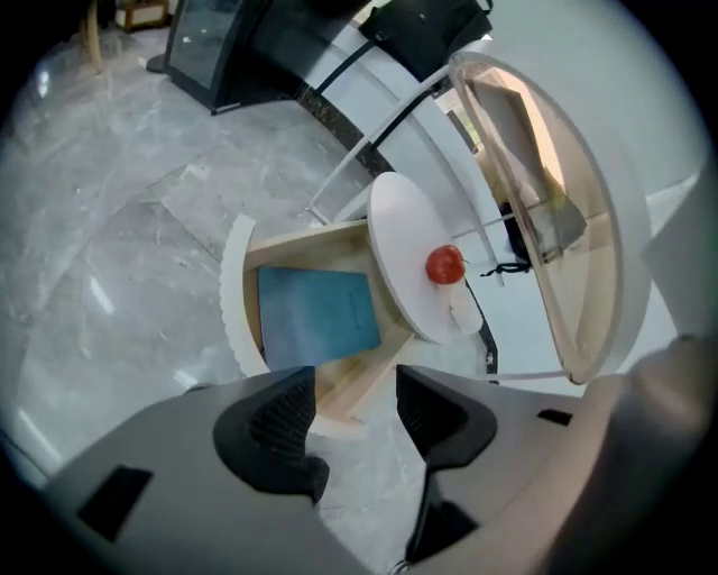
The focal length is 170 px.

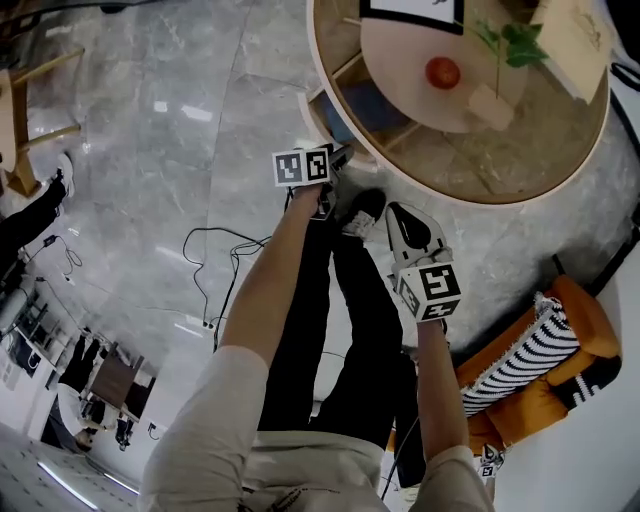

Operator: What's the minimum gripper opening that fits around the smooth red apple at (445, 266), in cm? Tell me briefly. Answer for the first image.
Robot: Something like 7.5 cm.
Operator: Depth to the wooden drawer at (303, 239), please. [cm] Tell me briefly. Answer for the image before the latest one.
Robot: Around 22.7 cm.
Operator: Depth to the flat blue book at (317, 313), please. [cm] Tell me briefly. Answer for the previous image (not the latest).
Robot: Approximately 28.3 cm.
